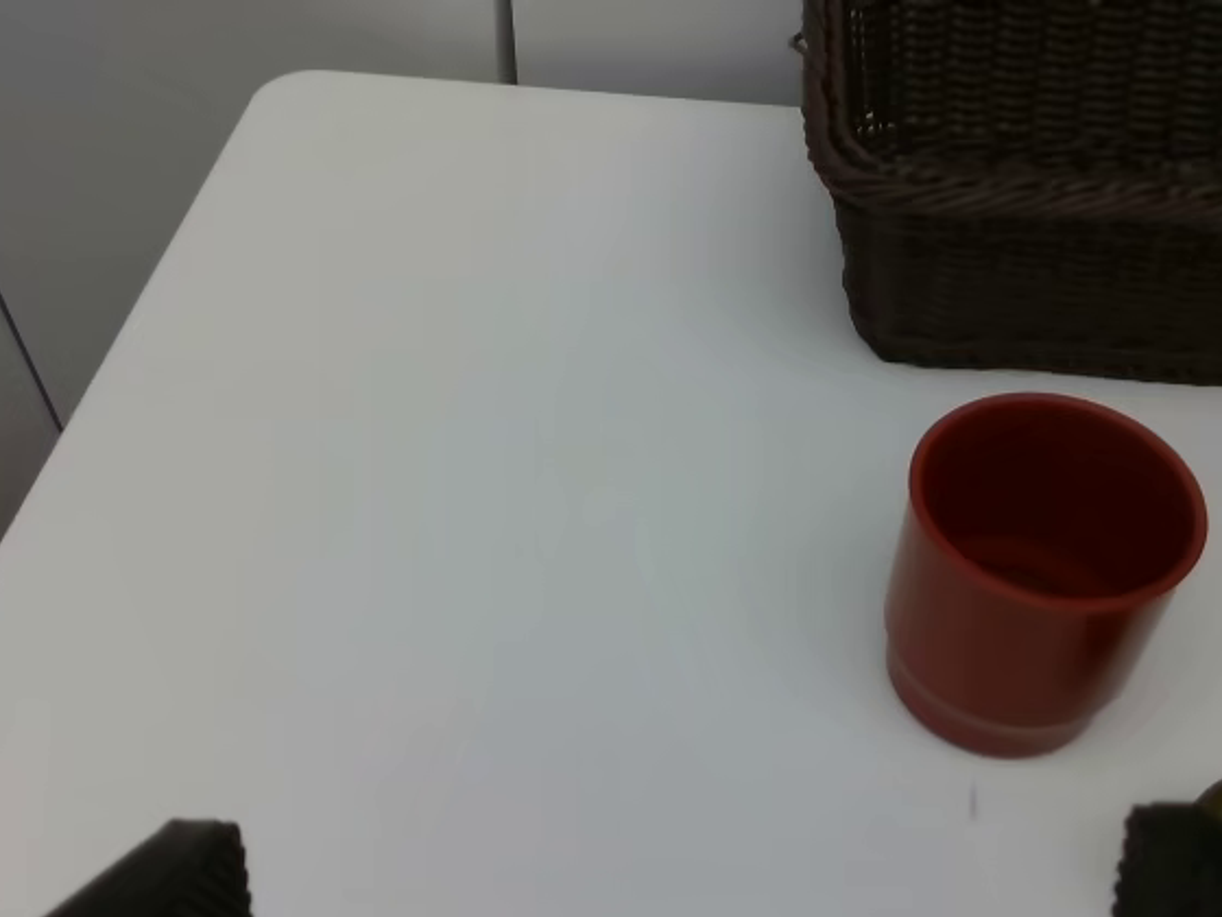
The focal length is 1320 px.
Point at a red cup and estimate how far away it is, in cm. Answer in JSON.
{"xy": [1052, 533], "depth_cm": 42.6}
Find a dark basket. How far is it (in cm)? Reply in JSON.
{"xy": [1076, 184], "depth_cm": 43.4}
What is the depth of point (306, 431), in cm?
48.8
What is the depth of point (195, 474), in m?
0.472
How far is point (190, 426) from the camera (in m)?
0.487
